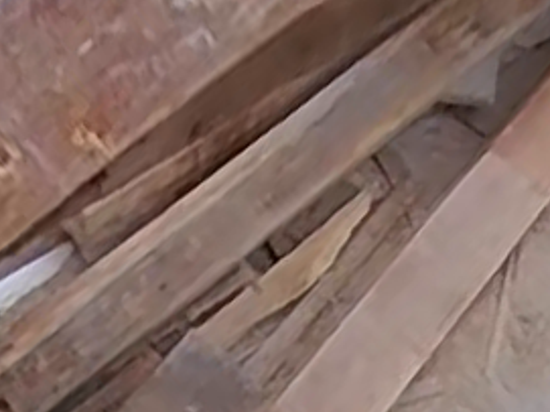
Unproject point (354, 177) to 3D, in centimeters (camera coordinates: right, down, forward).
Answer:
(5.9, -2.1, 91.5)

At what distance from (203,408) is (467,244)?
0.799ft

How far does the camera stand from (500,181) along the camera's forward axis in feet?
2.862

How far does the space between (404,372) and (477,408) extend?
0.060m

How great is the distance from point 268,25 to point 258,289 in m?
0.576

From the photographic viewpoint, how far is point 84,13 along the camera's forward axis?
274mm

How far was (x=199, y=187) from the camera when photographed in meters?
0.839

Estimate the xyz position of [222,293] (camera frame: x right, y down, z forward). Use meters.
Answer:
(-0.036, 0.059, 0.828)

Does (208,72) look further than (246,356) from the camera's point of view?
No

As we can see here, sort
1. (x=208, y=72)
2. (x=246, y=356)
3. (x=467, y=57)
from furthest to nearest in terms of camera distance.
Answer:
1. (x=467, y=57)
2. (x=246, y=356)
3. (x=208, y=72)

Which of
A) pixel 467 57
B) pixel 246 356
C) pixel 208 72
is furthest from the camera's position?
pixel 467 57

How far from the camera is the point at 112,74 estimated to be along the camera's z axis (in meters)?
0.277

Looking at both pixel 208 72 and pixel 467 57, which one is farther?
pixel 467 57

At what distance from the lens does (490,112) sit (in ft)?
3.225

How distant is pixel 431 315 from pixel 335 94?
0.604 feet

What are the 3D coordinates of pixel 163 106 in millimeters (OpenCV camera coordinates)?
(-25, -22, 277)

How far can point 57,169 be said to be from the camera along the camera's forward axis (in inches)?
11.12

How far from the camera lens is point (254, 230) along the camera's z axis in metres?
0.832

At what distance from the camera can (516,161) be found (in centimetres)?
88.7

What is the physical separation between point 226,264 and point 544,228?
246mm

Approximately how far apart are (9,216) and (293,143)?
22.76 inches

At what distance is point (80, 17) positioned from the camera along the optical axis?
0.901 ft
